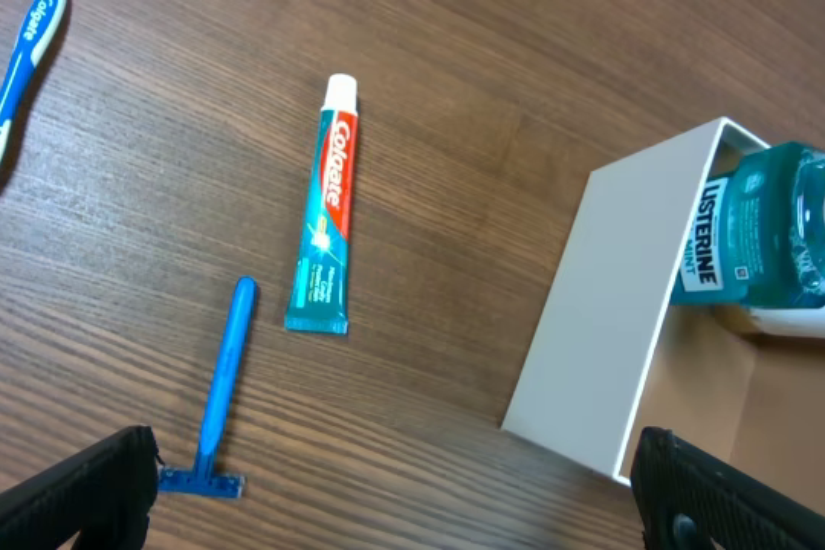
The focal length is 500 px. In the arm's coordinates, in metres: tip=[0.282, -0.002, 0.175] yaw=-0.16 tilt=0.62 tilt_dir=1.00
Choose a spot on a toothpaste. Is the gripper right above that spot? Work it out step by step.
Toothpaste: pixel (317, 303)
Going straight down, the gripper lands at: (302, 371)
Error right in the image ≈ 0.005 m
Error up in the image ≈ 0.037 m
Image right, in the arm's axes = (cos(yaw), sin(yaw)) = (cos(-0.16), sin(-0.16)) = (0.987, -0.159)
Image up, in the arm's axes = (-sin(yaw), cos(yaw)) = (0.159, 0.987)
Move = error right · image right + error up · image up = 0.005 · (0.987, -0.159) + 0.037 · (0.159, 0.987) = (0.011, 0.036) m
Goal = tip + move = (0.282, -0.002) + (0.011, 0.036) = (0.293, 0.034) m
Length of the move = √(0.011² + 0.036²) = 0.038 m
Lined up (within 0.02 m)? 0.038 ≥ 0.02, so no
